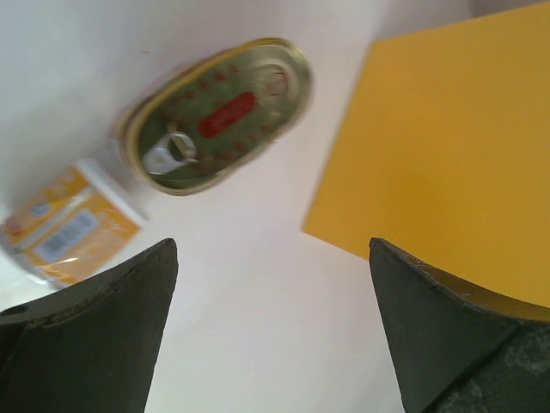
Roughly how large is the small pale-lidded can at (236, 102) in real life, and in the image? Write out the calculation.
Physical span: about 14.7 cm
Opposite edges: (133, 172), (303, 57)
Span in pixels = sqrt((303 - 133)^2 + (172 - 57)^2) = 205 px
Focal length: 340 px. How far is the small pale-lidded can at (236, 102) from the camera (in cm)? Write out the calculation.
Distance = focal length * physical span / span in pixels = 340 * 14.7 / 205 = 24.4 cm
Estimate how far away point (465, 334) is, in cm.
7.5
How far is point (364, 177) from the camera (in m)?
0.348
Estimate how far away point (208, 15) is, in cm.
29.0
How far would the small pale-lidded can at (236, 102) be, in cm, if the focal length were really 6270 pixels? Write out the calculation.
Distance = focal length * physical span / span in pixels = 6270 * 14.7 / 205 = 449.6 cm
